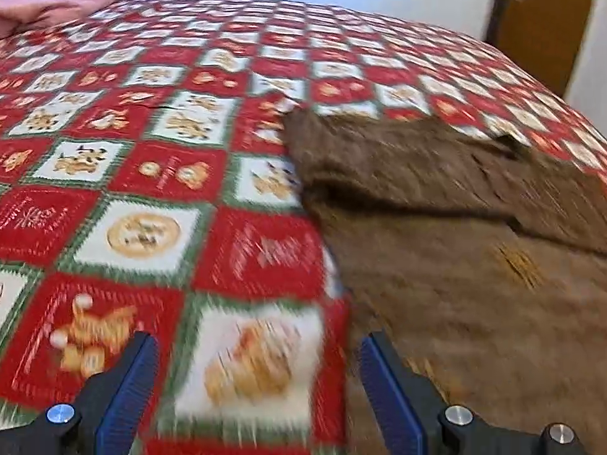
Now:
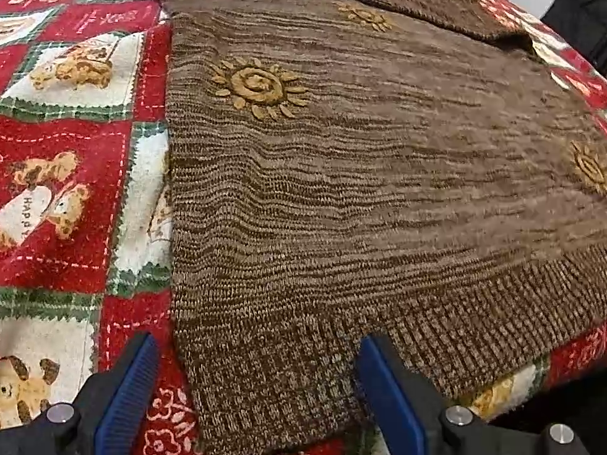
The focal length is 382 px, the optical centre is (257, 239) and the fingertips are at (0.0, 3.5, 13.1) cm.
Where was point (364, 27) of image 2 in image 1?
[519, 285]
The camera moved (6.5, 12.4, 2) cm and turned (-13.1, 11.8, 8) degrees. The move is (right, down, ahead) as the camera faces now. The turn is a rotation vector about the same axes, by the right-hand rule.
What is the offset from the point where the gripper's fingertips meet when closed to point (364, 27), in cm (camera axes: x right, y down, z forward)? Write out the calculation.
Match in image 1: (519, 285)
Lens distortion: too large to triangulate
Depth ≈ 27.2 cm
Right of the camera ≈ 8.9 cm
Down from the camera ≈ -17.6 cm
Offset = (right, down, depth) - fingertips = (8.9, -17.6, 27.2) - (0.0, 3.5, 13.1) = (8.9, -21.1, 14.1) cm
If I closed now, would that point be between the fingertips? no
